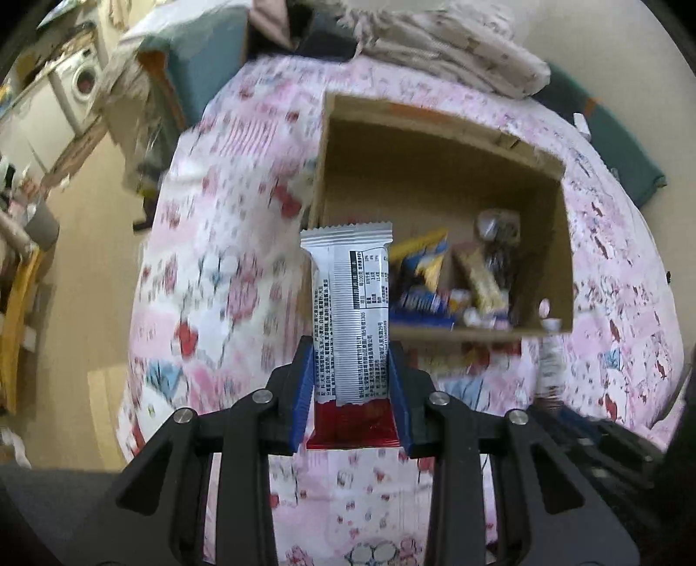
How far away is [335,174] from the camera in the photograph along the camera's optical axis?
1.001ft

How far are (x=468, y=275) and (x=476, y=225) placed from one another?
3.09 inches

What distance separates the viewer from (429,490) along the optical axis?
203mm

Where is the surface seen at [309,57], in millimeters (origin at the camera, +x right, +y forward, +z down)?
(-121, 604, -674)

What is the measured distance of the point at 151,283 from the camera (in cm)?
28.4

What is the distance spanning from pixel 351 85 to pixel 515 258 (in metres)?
0.556

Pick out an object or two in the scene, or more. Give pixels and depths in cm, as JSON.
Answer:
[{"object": "tan bar", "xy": [480, 278], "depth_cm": 28.1}, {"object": "long snack bar", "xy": [352, 313], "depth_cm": 11.3}, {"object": "open cardboard box", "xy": [439, 174], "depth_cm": 28.6}]

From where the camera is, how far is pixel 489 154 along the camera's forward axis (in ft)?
0.751

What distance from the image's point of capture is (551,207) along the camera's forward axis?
0.251 metres

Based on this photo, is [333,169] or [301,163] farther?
[301,163]

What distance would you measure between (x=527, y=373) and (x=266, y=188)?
430mm

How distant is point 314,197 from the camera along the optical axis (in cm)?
19.7

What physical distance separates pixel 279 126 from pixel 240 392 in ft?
1.391

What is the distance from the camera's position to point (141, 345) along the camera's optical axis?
0.801 ft

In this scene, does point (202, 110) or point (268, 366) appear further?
point (202, 110)

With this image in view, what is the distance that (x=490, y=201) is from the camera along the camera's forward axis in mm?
319

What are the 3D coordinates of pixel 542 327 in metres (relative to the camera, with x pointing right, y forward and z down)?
(0.234, 0.261, 0.059)
